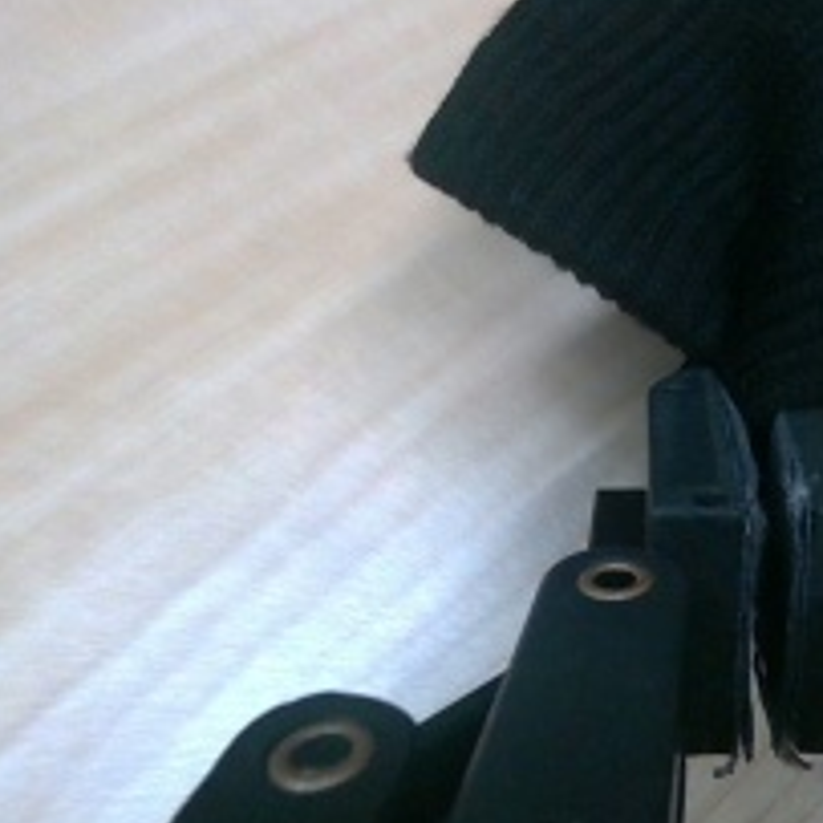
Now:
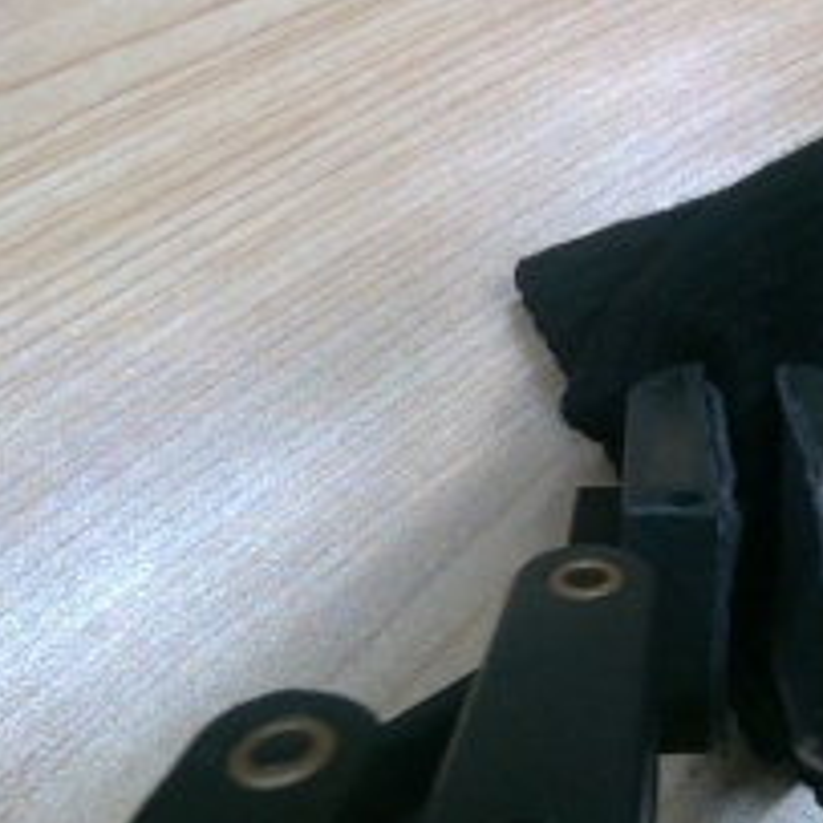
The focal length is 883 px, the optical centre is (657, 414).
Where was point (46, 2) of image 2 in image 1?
[82, 65]
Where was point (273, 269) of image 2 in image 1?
[228, 240]
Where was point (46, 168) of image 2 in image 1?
[67, 182]
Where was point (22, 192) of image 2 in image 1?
[48, 201]
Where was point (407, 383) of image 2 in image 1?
[326, 317]
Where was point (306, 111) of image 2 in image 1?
[265, 120]
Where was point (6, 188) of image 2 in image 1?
[36, 199]
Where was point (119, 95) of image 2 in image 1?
[126, 124]
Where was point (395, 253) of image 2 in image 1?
[326, 219]
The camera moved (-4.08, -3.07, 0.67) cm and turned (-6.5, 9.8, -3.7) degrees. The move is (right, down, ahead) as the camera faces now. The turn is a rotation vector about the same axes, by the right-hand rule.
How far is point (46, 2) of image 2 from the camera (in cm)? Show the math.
In image 1: (82, 65)
Lens distortion: small
Without the rotation = (82, 65) rotated by (6.5, -9.8, 3.7) degrees = (-176, -171)
Parallax in x = -176 - 46 = -222 px
Pixels from centre = -176 - 657 = -833 px
Depth = (focal length * move right - pixels from centre * move ahead) / parallax = (883 * (-4.08) - (-833) * 0.67) / (-222) = (-3602.64 - (-558.11)) / (-222) = -3044.53 / (-222) = 13.7 cm
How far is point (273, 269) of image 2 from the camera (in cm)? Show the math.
In image 1: (228, 240)
Lens distortion: small
Without the rotation = (228, 240) rotated by (6.5, -9.8, 3.7) degrees = (21, 70)
Parallax in x = 21 - 273 = -252 px
Pixels from centre = 21 - 657 = -636 px
Depth = (focal length * move right - pixels from centre * move ahead) / parallax = (883 * (-4.08) - (-636) * 0.67) / (-252) = (-3602.64 - (-426.12)) / (-252) = -3176.52 / (-252) = 12.6 cm
